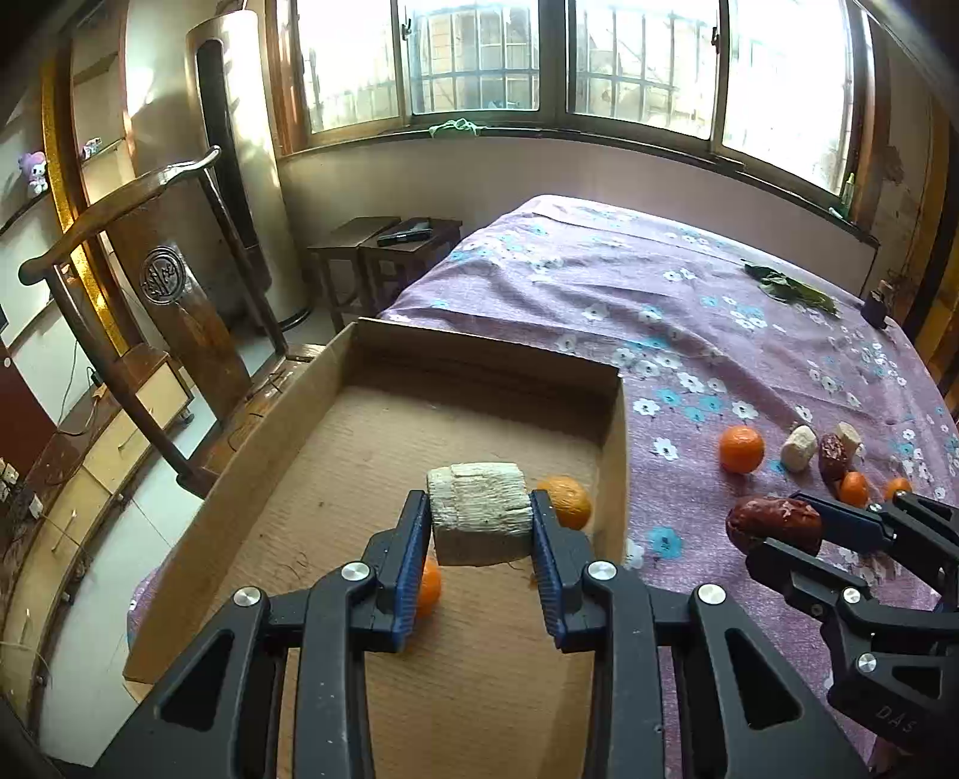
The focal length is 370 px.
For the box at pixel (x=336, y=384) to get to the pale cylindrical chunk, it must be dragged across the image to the right.
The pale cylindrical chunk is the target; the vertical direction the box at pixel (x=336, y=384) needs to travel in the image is down.
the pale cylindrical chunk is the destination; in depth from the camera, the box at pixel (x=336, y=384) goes closer
